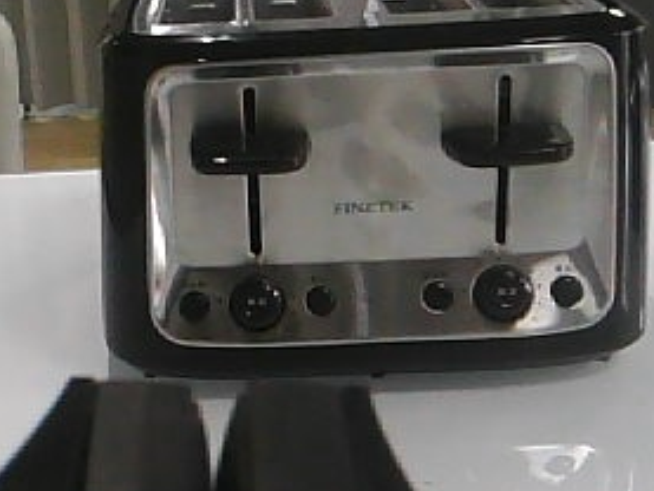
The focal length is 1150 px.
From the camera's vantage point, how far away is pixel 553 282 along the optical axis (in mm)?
559

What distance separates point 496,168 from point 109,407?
443mm

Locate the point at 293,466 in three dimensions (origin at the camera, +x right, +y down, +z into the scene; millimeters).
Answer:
(-3, 19, 100)

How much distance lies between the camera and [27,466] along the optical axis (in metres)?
0.098

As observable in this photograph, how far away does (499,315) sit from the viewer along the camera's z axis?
1.817 ft

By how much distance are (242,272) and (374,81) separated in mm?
110

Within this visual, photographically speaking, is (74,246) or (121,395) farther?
(74,246)

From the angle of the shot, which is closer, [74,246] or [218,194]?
[218,194]

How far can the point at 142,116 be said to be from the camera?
0.518 meters

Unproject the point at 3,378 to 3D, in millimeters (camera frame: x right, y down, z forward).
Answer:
(-166, 69, 587)

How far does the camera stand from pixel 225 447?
108 millimetres

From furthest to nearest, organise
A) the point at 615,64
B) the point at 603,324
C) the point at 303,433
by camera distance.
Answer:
the point at 603,324, the point at 615,64, the point at 303,433

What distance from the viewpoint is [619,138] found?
0.537 meters

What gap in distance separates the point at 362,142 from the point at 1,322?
0.832 feet

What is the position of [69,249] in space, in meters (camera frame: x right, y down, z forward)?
(-0.172, 0.003, 0.761)

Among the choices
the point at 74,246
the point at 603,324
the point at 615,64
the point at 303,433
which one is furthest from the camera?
the point at 74,246

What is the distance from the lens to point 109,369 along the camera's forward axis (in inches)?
23.37

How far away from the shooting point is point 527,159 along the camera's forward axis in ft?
1.710

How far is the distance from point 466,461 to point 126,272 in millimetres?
179

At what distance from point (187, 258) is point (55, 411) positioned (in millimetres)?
443

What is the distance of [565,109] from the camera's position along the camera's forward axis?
0.532m

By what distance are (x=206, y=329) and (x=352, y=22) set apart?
16.0cm

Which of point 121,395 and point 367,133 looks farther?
point 367,133
